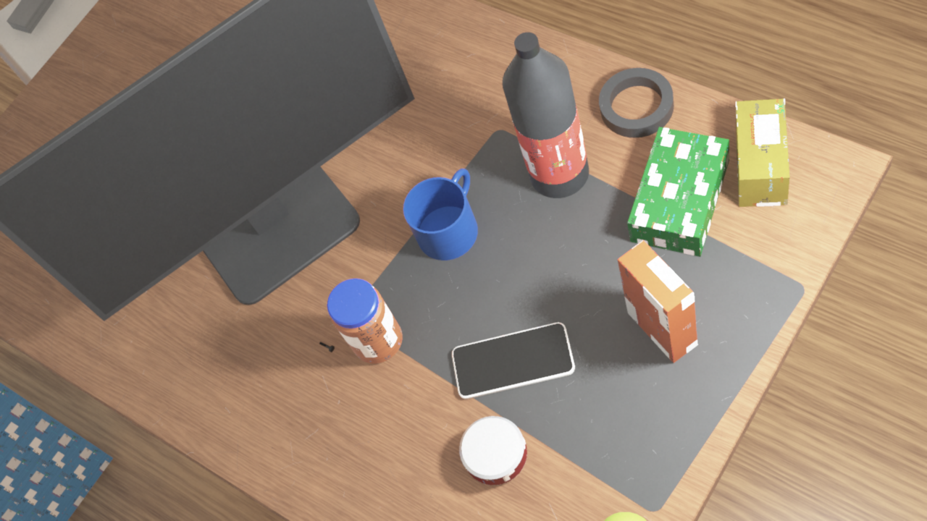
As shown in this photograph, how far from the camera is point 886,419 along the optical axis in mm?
2202

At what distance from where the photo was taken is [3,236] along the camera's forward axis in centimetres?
188.0

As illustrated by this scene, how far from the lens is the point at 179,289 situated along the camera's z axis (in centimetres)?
176.6

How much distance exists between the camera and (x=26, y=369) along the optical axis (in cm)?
264.5

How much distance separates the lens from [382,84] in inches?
66.04

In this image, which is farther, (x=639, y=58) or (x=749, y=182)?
(x=639, y=58)

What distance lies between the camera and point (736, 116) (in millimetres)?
1618

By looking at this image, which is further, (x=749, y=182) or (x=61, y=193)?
(x=749, y=182)

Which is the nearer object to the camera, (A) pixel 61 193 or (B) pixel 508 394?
(A) pixel 61 193

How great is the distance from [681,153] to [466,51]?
0.419m

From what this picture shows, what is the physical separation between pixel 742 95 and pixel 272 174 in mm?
1300

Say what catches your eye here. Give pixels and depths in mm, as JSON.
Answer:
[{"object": "phone", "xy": [513, 360], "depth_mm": 1592}, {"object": "can", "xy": [493, 450], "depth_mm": 1511}]

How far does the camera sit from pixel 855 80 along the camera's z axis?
2.550 metres

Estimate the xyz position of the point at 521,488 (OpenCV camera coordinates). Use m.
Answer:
(0.075, 0.295, 1.516)

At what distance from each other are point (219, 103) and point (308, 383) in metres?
0.411

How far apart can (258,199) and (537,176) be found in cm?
40.3

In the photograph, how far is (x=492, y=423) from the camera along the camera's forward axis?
152.8 cm

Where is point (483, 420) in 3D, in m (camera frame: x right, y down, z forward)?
(0.026, 0.208, 1.533)
